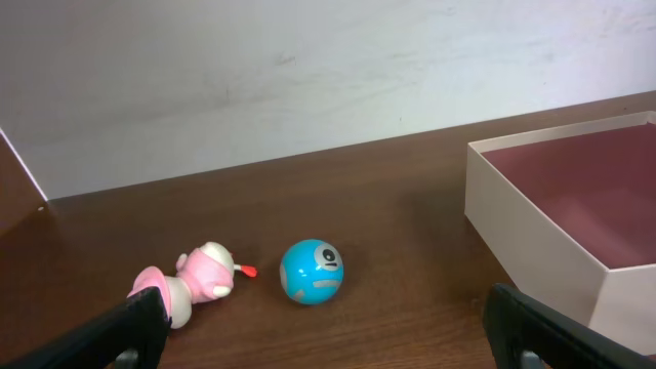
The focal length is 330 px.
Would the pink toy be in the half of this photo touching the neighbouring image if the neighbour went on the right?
no
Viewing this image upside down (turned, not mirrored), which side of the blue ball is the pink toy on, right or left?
right
